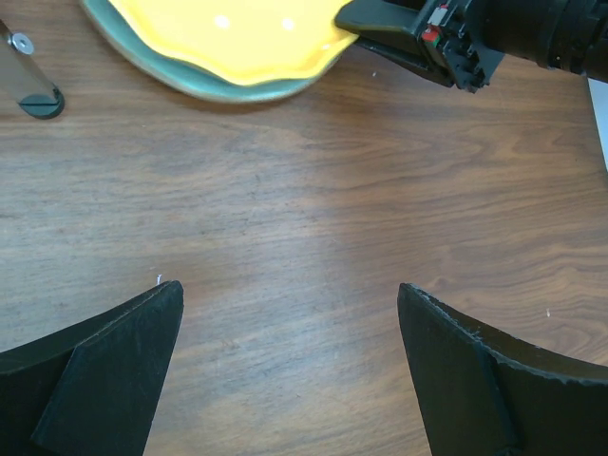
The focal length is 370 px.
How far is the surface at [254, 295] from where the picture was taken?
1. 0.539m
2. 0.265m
2
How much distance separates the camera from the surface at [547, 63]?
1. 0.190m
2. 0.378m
1
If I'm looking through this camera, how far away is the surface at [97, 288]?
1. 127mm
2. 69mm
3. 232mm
3
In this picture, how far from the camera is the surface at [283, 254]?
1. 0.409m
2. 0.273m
2
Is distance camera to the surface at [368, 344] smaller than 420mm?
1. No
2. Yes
2
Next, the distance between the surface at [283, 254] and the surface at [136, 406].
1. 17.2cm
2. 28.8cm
1
